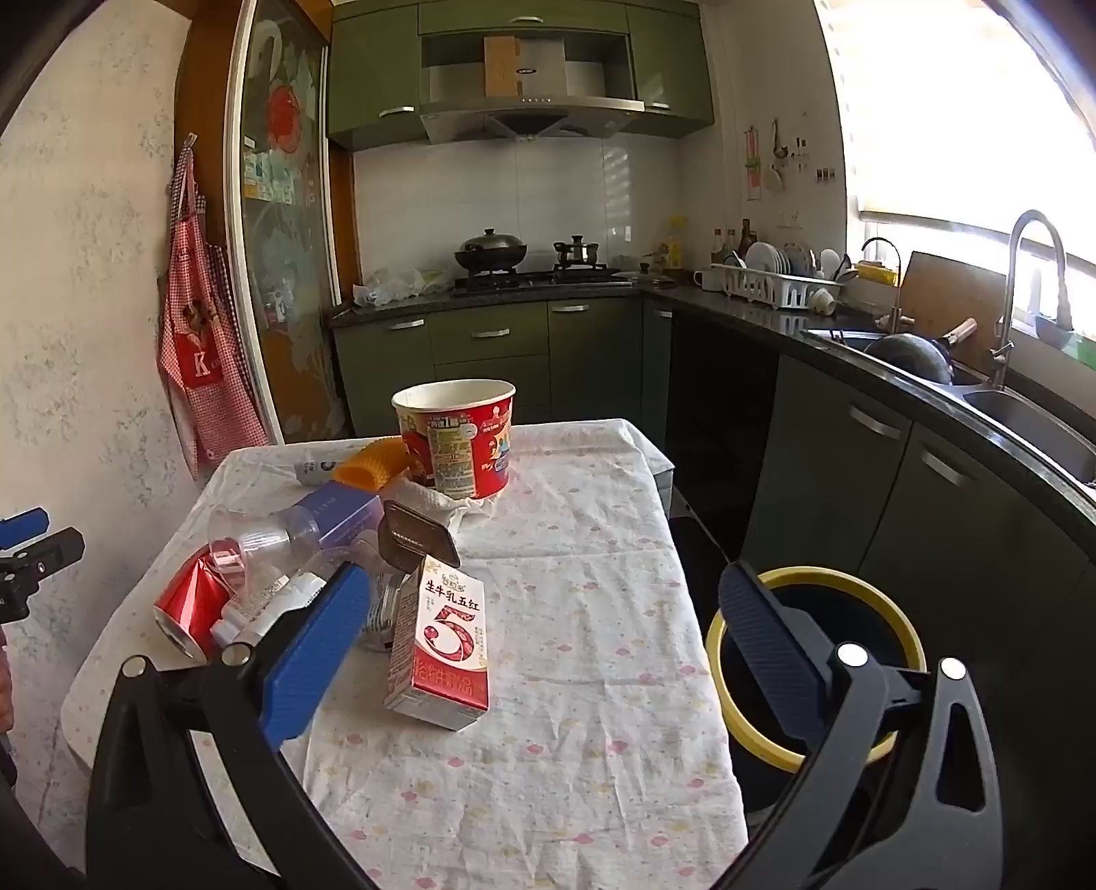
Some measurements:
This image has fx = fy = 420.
How wide is the red instant-noodle cup where the fingers would close on it?
10.9 cm.
Find the real distance, not the image one, between the red instant-noodle cup at column 456, row 439 and the milk carton at column 442, row 647.
21.0 cm.
Length of the straight line joining the blue box at column 340, row 511 and the yellow-rimmed bin at column 864, row 619?
53.5 cm.
